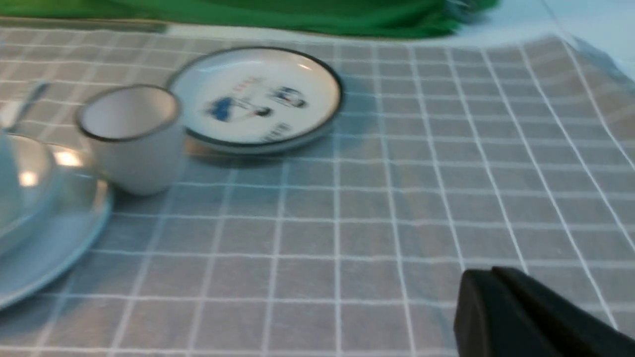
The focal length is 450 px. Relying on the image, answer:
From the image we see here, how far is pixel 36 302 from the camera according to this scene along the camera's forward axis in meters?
0.308

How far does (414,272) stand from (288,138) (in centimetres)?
16.8

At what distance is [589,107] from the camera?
0.498 meters

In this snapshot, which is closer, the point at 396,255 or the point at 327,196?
the point at 396,255

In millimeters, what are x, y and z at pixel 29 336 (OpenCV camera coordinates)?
(-191, 97, 290)

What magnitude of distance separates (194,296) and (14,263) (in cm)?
13.0

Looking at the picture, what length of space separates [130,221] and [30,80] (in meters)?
0.259

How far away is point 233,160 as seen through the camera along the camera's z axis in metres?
0.420

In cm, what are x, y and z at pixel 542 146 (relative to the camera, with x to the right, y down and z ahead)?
(21.7, -4.0, 45.3)

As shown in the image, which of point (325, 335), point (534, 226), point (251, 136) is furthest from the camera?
point (251, 136)

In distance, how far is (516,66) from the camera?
0.561 meters

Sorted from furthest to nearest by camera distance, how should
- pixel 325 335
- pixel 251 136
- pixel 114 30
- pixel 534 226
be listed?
pixel 114 30 > pixel 251 136 > pixel 534 226 > pixel 325 335

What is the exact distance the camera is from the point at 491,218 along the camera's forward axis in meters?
0.380

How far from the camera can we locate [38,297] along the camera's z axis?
0.311 m

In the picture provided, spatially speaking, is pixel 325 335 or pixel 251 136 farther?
pixel 251 136

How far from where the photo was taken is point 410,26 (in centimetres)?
61.0

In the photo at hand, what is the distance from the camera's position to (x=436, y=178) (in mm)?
414

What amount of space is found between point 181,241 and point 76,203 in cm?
9.3

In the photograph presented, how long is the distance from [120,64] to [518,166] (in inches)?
17.77

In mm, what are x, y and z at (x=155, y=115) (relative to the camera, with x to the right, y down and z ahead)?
(-141, -59, 373)

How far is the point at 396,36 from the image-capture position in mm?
605

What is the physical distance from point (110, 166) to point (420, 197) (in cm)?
25.6

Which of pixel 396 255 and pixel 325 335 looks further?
pixel 396 255
